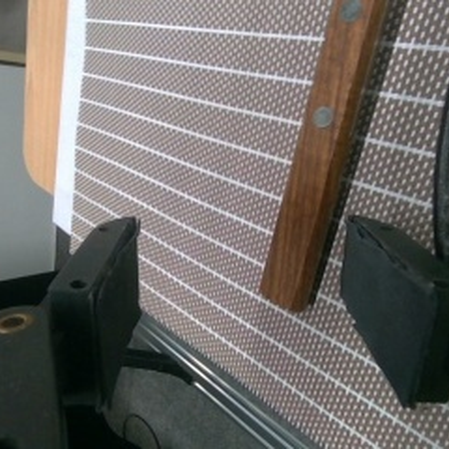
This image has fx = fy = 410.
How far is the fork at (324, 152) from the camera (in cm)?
11.2
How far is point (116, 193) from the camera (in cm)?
20.4
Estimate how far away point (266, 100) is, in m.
0.137
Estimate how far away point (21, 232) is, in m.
1.260
